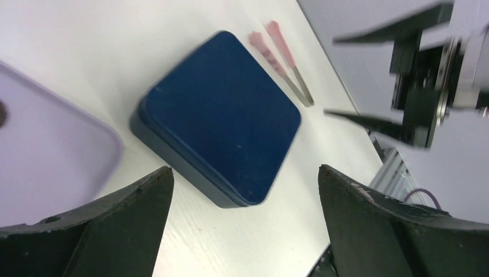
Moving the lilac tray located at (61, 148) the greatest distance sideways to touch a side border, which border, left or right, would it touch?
right

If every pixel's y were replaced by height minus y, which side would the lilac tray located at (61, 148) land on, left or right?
left

